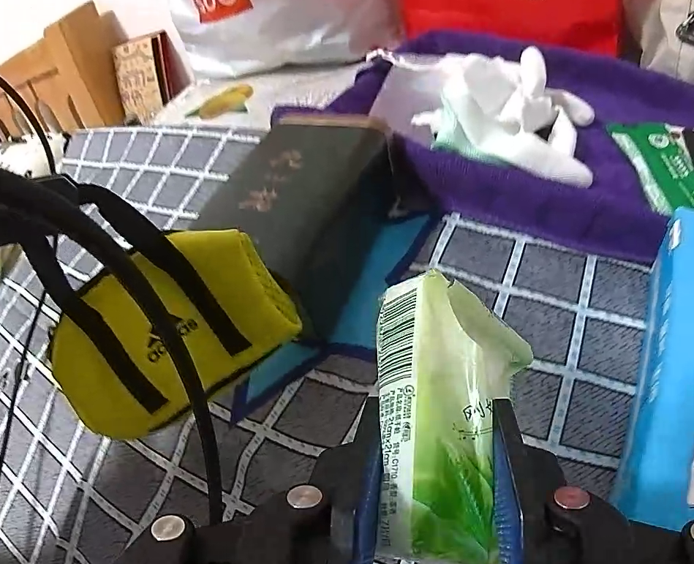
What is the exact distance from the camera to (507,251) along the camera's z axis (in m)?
0.246

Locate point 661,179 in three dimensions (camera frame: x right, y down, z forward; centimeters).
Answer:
(21.0, -7.4, 24.7)

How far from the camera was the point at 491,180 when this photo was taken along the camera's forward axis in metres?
0.236

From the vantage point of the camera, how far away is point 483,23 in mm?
375

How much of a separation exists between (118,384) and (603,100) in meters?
0.401

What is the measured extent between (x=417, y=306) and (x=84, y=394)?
0.483 ft

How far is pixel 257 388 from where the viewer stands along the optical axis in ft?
0.744

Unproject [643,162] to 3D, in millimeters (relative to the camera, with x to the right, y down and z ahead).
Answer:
(206, -89, 261)

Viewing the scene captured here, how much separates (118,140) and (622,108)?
1.596ft

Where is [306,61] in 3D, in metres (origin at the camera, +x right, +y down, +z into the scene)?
(-0.053, -0.237, 0.447)

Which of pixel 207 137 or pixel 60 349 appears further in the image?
pixel 207 137

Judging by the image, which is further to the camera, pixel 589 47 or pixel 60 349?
pixel 589 47

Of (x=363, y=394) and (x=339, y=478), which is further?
(x=363, y=394)

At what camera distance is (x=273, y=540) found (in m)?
0.068

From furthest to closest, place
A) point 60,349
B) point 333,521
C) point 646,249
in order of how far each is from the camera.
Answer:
point 646,249 → point 60,349 → point 333,521

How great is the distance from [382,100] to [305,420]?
0.234m

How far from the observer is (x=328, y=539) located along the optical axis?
0.072m

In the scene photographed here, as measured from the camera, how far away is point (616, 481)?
13.9 cm

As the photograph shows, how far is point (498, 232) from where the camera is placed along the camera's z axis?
0.837 feet

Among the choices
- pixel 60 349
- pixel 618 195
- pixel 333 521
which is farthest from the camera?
pixel 618 195

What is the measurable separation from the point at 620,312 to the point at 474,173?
112 mm

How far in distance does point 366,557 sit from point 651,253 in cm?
21.7

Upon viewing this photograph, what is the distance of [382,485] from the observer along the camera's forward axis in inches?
3.75
